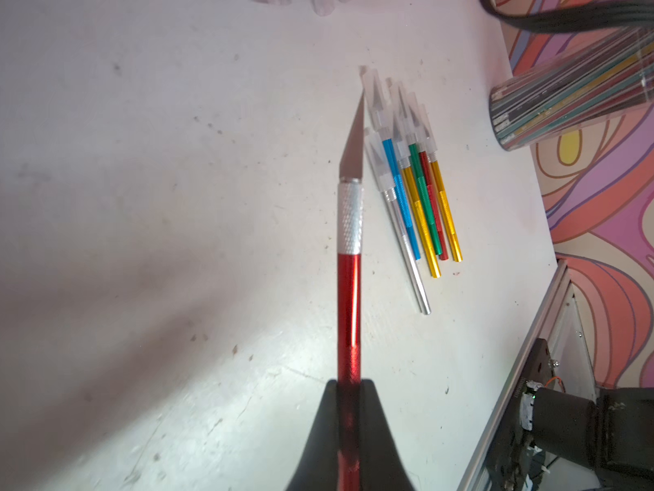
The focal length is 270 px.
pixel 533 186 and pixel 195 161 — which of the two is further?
pixel 533 186

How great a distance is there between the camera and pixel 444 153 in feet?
0.88

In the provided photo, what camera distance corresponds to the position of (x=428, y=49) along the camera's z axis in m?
0.26

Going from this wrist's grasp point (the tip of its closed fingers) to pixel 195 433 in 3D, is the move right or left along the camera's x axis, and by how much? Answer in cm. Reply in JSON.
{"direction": "left", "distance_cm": 6.5}

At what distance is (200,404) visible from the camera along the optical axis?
0.426 feet

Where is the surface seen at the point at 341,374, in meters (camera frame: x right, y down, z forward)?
(0.005, 0.036, 0.082)

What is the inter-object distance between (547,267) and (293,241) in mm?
455

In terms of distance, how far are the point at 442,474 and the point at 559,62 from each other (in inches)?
16.00

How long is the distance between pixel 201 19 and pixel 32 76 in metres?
0.07

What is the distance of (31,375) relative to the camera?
10.2cm

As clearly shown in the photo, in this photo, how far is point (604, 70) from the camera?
25.0cm

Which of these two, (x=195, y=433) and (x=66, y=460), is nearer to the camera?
(x=66, y=460)

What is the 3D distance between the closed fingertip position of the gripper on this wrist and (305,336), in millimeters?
70

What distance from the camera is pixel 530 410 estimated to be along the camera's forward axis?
0.970ft

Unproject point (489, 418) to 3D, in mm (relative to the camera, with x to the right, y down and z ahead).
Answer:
(171, 170, 277)

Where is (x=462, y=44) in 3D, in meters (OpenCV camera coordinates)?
(0.159, -0.220, 0.307)

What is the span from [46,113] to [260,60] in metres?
0.10

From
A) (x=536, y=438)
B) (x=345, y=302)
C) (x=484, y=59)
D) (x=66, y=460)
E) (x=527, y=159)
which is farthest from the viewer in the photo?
(x=527, y=159)

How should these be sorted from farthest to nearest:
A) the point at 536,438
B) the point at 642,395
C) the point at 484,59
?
the point at 484,59 → the point at 536,438 → the point at 642,395

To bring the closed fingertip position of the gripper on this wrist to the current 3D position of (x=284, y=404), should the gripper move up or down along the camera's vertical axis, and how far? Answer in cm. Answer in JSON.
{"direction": "down", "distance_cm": 3.2}

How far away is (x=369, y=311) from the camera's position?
7.60 inches

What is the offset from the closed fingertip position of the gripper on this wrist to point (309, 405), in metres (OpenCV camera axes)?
(-0.017, 0.038, 0.065)

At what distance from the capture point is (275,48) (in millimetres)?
165

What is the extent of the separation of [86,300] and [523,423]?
15.73 inches

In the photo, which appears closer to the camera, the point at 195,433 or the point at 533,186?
the point at 195,433

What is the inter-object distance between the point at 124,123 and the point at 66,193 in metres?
0.04

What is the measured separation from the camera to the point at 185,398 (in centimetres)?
12.7
